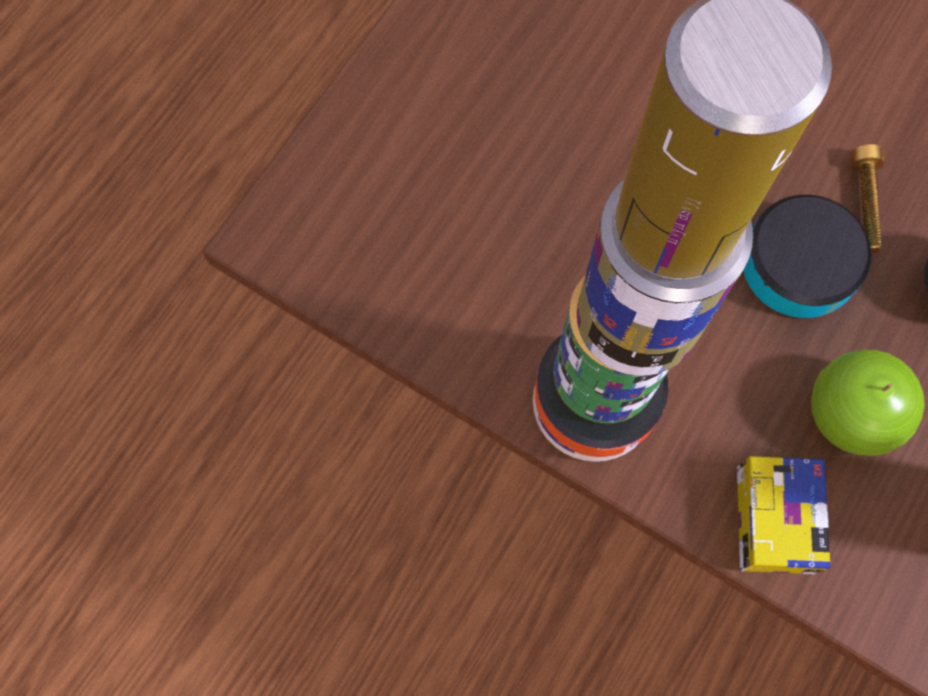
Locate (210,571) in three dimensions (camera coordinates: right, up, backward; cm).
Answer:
(-32.6, -28.8, -141.8)

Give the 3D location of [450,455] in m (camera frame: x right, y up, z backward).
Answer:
(-0.018, -0.143, -1.463)

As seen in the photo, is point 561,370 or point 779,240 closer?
point 561,370

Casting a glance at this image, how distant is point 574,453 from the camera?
2.454 feet

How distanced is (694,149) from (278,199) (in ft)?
1.677

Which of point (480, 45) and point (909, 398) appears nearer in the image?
point (909, 398)

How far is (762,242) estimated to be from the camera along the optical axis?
775mm

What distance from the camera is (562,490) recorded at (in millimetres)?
1448

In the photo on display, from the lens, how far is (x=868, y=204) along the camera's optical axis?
805 mm

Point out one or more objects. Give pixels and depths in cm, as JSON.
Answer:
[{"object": "box", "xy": [783, 515], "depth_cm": 71.5}]

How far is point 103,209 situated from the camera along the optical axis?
5.159ft

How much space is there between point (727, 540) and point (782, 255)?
0.664 ft

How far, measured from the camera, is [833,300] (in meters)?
0.764

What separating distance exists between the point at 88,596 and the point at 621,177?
3.102 feet

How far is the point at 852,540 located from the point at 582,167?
33.0 cm

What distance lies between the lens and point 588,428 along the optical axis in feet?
2.294

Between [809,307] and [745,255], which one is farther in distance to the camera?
[809,307]

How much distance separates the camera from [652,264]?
18.00 inches
